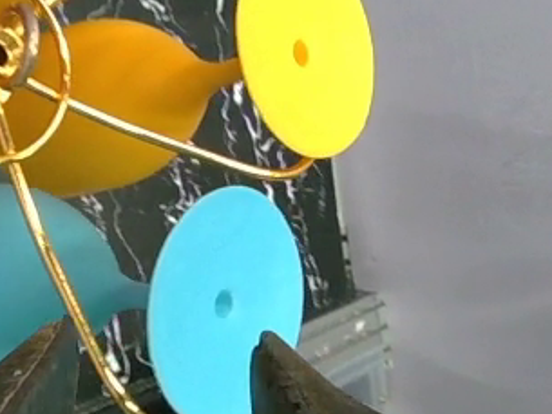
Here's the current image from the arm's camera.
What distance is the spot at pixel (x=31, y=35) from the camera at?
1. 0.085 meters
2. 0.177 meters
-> 2
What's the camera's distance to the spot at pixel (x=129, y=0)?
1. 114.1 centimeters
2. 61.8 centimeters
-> 2
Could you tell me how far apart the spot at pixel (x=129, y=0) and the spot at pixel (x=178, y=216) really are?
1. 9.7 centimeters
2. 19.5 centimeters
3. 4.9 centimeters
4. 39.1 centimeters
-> 2
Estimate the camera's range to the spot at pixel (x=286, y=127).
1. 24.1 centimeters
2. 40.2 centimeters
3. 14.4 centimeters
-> 1
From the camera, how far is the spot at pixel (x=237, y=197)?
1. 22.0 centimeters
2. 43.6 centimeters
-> 1
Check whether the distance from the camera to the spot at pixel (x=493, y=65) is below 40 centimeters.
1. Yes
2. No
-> 2
